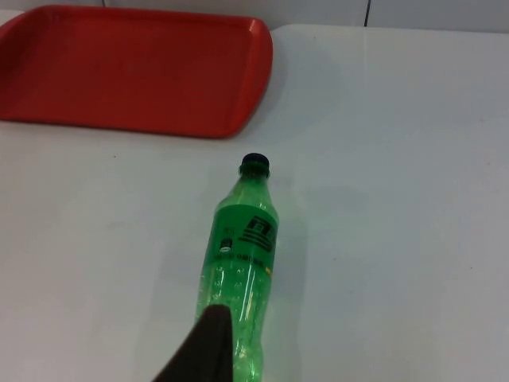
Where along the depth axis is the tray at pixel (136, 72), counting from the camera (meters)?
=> 0.652 m.
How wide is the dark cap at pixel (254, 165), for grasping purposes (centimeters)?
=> 2.9 cm.
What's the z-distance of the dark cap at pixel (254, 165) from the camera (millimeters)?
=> 483 mm.
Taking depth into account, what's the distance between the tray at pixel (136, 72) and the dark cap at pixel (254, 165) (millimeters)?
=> 270 mm.
